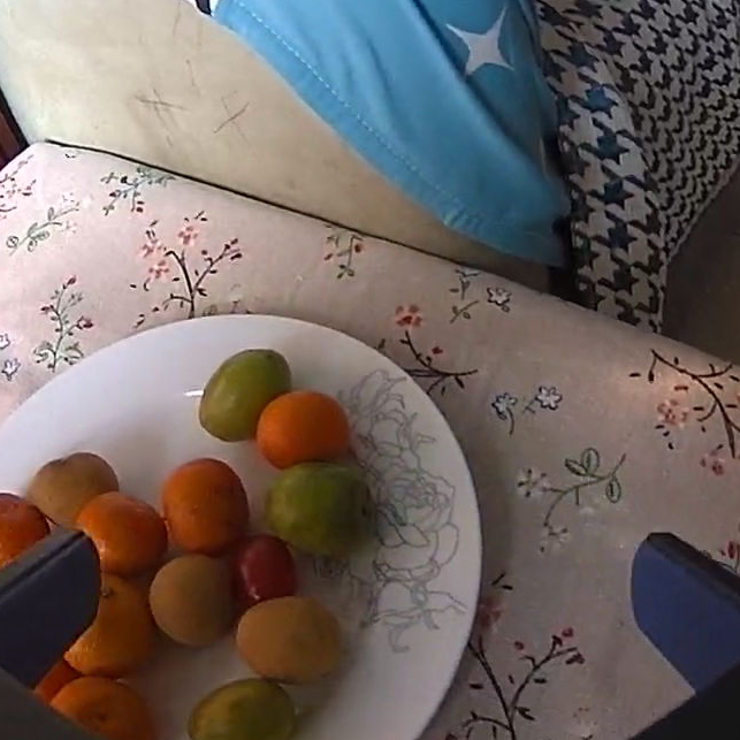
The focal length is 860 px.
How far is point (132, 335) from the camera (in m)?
0.333
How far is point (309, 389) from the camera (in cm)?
30.3
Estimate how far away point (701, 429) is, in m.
0.265
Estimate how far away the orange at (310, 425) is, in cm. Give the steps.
Actual span ≈ 3.0 cm
Edges: (255, 436), (346, 419)
Span in the image = √((346 − 255)² + (436 − 419)²) = 93 px
Depth = focal length × actual span ÷ span in the image = 860 × 3.0 ÷ 93 = 27.7 cm
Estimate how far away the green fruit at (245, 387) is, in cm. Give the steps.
Actual span ≈ 3.7 cm
Edges: (209, 434), (275, 351)
Span in the image = √((275 − 209)² + (434 − 351)²) = 106 px
Depth = focal length × actual span ÷ span in the image = 860 × 3.7 ÷ 106 = 30.0 cm
